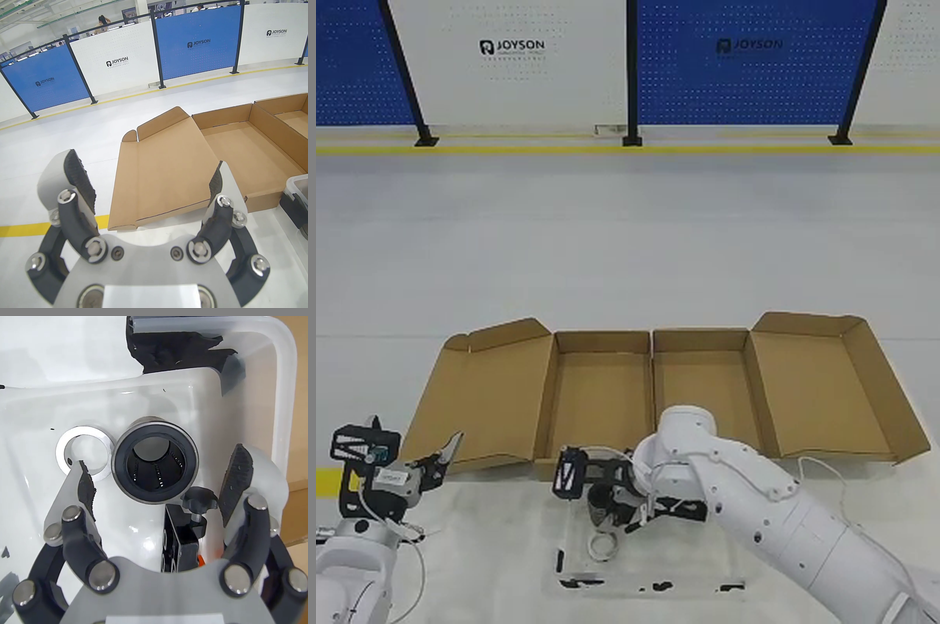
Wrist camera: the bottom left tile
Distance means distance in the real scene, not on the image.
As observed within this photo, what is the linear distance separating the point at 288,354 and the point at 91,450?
0.516 feet

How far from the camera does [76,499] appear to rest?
0.095 metres

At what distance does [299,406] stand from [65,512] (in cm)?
22.3

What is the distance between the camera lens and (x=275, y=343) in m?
0.061

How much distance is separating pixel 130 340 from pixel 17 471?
0.166 meters

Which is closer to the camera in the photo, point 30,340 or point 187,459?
point 187,459

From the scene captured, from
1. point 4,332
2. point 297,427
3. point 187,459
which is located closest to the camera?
point 187,459

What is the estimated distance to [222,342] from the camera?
7.2 centimetres

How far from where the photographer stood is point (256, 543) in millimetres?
66

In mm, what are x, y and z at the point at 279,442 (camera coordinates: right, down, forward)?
(60, -13, 79)

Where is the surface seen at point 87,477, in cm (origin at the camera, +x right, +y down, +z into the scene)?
(-4.0, 0.4, 11.3)

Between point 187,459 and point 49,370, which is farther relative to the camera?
point 49,370

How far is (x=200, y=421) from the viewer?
0.534ft

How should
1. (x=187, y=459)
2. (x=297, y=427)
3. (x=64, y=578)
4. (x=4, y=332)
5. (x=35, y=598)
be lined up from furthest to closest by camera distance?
(x=64, y=578) > (x=297, y=427) > (x=4, y=332) > (x=187, y=459) > (x=35, y=598)

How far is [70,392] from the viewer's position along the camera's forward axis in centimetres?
15.3

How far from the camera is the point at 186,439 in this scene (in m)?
0.100

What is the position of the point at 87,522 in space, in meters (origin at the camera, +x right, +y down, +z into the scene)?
(-0.030, 0.023, 0.085)

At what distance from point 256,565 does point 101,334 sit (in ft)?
0.594

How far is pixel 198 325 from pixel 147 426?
0.167 ft

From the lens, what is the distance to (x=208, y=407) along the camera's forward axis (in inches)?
6.03

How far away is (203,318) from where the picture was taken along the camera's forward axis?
0.058 m

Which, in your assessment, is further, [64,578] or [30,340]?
[64,578]

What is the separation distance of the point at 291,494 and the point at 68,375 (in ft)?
0.845
